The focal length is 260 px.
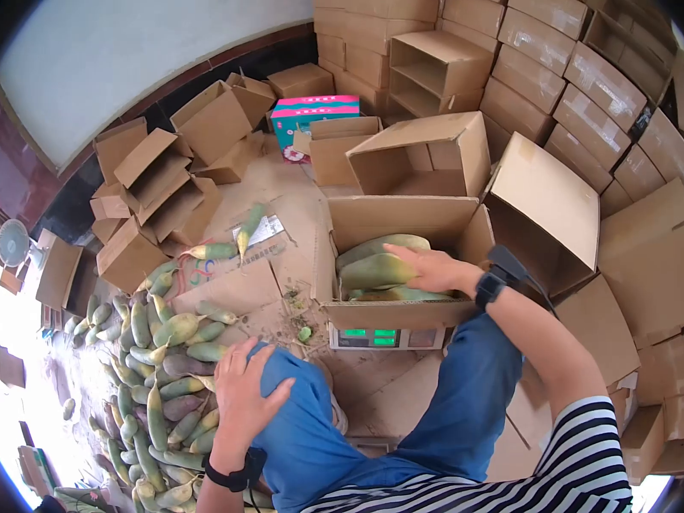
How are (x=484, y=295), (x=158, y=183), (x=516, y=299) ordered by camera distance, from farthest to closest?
1. (x=158, y=183)
2. (x=484, y=295)
3. (x=516, y=299)

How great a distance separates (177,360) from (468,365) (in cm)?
78.5

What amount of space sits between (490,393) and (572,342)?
0.137m

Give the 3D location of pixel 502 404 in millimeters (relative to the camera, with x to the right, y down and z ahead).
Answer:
(239, 222, 293)

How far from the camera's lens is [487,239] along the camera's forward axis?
19.17 inches

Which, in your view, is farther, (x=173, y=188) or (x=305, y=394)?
(x=173, y=188)

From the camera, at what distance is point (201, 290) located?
82.8cm

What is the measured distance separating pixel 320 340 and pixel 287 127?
781mm

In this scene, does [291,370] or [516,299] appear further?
[291,370]

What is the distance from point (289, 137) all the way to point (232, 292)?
24.67 inches

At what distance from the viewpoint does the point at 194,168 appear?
0.994m

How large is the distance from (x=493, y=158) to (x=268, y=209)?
0.843 meters

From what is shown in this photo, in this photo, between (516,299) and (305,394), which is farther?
(305,394)

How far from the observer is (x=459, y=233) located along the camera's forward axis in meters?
0.580

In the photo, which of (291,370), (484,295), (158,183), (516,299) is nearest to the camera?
(516,299)

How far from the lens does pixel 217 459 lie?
236mm

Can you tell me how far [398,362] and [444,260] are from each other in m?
0.460

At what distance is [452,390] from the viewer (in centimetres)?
33.9

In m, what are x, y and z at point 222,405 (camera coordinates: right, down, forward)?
(-0.157, 0.193, 0.277)

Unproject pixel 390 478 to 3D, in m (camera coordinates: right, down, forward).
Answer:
(0.070, 0.335, 0.287)

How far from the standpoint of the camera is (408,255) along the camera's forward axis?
1.447 feet

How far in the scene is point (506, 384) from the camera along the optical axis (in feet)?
0.952

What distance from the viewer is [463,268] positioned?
14.44 inches
